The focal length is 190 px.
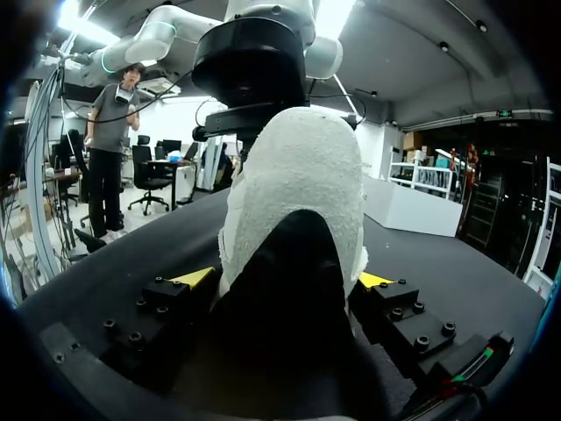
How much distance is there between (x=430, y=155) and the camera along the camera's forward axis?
3114mm

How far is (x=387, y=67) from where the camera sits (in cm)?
250.4

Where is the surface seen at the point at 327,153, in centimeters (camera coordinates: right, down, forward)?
(1.9, -2.3, 7.4)

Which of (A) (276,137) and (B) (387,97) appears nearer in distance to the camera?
(A) (276,137)

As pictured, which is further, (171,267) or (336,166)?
(171,267)

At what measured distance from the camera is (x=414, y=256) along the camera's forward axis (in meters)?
0.223

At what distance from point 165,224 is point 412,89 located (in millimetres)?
5029

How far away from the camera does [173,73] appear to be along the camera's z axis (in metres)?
3.203

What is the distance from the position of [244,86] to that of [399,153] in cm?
550.1

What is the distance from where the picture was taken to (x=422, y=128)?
11.112 ft

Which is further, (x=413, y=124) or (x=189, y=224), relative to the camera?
(x=413, y=124)

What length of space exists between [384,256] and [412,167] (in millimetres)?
4522

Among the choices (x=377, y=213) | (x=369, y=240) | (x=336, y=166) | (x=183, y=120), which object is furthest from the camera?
(x=183, y=120)

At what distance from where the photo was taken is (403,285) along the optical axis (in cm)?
6.9

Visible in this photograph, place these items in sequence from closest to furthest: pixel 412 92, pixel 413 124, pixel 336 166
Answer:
1. pixel 336 166
2. pixel 412 92
3. pixel 413 124

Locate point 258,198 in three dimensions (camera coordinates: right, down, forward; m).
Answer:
(-0.010, -0.003, 0.074)

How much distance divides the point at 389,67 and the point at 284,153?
4.336 metres

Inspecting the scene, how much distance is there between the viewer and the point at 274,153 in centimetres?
7.6

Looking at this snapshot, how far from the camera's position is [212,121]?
14.3 centimetres

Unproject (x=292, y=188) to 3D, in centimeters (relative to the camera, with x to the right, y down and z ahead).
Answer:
(0.4, -0.7, 7.3)

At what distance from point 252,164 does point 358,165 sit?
4.6 centimetres

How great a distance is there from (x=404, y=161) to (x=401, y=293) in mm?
5313

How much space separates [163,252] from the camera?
0.150m
